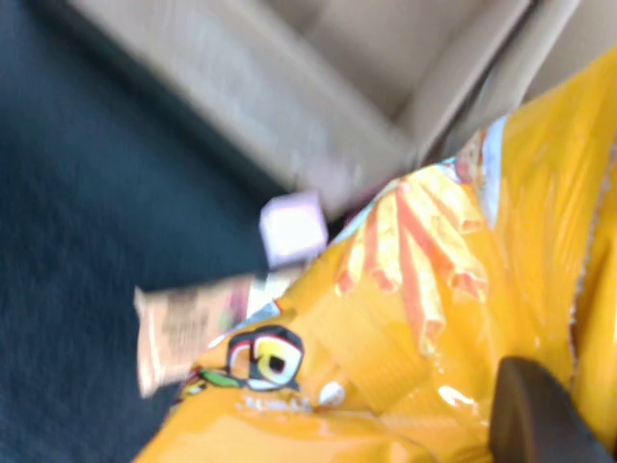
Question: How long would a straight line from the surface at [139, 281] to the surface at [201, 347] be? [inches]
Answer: 2.6

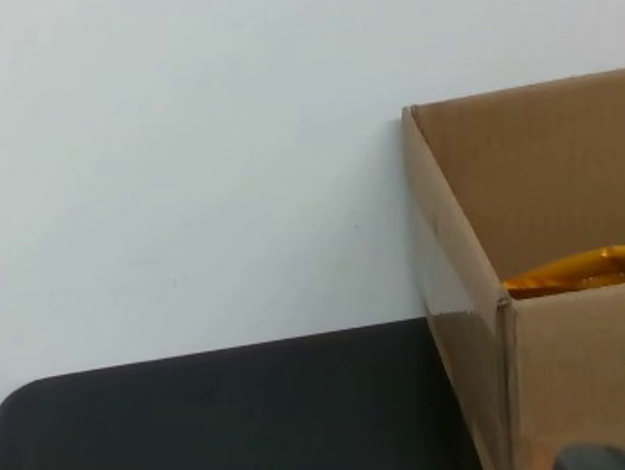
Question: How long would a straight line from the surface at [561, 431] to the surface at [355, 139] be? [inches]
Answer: 9.6

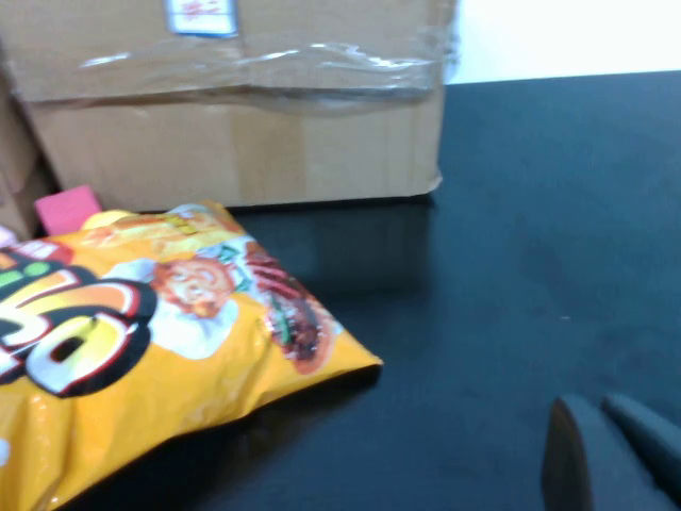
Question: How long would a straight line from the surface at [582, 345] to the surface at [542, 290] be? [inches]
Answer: 2.0

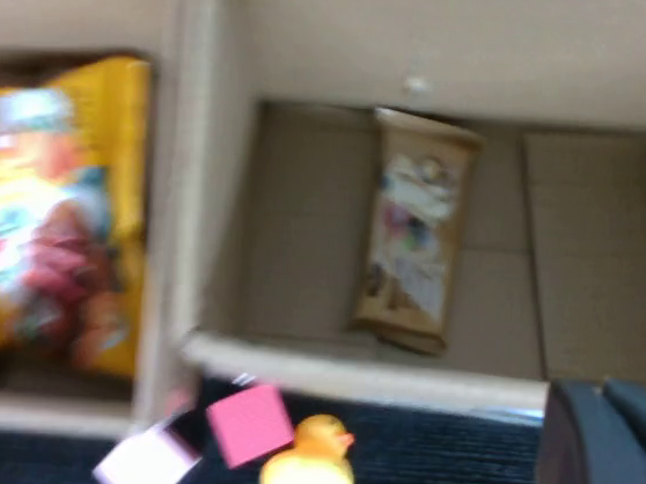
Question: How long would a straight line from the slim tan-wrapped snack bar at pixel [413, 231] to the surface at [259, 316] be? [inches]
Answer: 4.4

